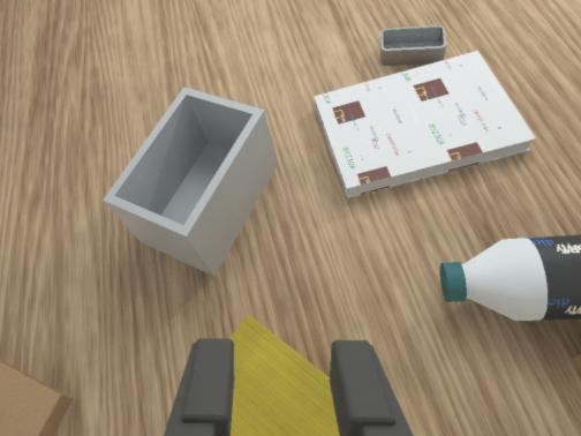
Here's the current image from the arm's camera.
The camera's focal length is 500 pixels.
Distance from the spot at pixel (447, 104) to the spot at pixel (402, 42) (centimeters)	11 centimeters
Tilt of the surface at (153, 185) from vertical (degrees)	0 deg
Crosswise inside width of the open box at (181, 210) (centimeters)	7 centimeters
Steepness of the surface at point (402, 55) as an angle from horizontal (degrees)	89 deg
